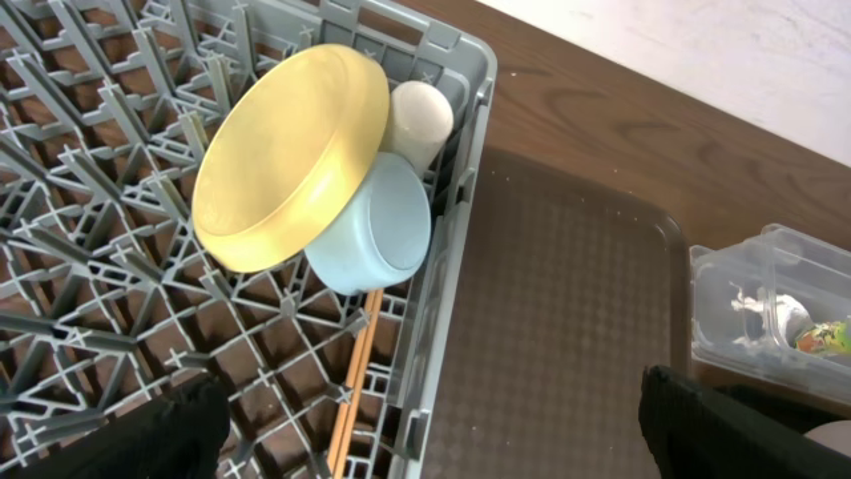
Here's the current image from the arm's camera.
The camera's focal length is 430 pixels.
Input: The gripper needs to line up with the yellow plate at (294, 147); what side-to-side move does that take?
[a] 8.5cm left [b] 8.5cm right
Output: a
Input: To center the gripper on the brown tray at (572, 305), go left or right?
[a] left [b] right
Output: b
Input: How far forward until the jaws are level with the yellow plate at (294, 147)?
[a] 20.0cm [b] 34.9cm [c] 60.8cm
Output: a
Input: I'd like to know the vertical offset, gripper frame, from my fingers' line to the yellow plate at (294, 147).
Output: 0.5cm up
